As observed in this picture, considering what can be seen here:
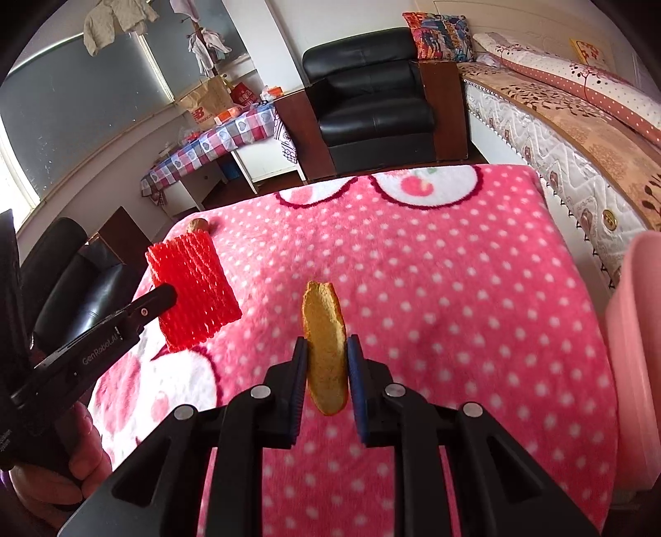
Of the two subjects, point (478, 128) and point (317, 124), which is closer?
point (478, 128)

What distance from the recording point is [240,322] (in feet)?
0.694

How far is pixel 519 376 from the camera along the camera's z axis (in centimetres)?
11.0

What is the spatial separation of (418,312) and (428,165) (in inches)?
48.94

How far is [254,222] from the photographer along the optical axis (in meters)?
0.304

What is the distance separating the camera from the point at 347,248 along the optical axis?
0.737 feet

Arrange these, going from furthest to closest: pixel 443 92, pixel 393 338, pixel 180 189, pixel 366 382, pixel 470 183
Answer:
pixel 180 189
pixel 443 92
pixel 470 183
pixel 393 338
pixel 366 382

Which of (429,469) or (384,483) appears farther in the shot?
(384,483)

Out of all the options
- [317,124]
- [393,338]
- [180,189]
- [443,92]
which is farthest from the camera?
[180,189]

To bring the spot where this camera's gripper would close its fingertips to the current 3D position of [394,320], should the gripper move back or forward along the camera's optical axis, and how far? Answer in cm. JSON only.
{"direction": "forward", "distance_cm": 3.8}

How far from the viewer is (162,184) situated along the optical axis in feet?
5.004

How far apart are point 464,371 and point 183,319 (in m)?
0.195

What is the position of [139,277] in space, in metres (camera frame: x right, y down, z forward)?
(-0.845, -0.011, 0.904)

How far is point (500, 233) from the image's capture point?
177mm

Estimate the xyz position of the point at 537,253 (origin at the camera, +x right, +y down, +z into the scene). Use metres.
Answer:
(0.163, -0.021, 0.149)

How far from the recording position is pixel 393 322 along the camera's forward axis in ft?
0.547

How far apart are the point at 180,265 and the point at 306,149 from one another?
1.266m

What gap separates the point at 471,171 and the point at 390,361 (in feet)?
0.704

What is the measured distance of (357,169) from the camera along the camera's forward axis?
1.283 m

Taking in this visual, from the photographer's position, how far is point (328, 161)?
1.284m

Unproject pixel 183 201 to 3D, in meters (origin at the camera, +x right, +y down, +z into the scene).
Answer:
(-1.142, -0.619, 1.693)

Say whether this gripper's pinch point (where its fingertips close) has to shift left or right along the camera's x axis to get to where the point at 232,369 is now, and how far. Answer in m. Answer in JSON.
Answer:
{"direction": "left", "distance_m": 0.077}

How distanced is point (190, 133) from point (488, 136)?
2024 millimetres

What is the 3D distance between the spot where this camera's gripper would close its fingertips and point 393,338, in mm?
51

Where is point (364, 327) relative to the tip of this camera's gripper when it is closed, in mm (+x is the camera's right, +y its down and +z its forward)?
(23, -4, 43)

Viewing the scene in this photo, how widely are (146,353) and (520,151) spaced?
991 mm
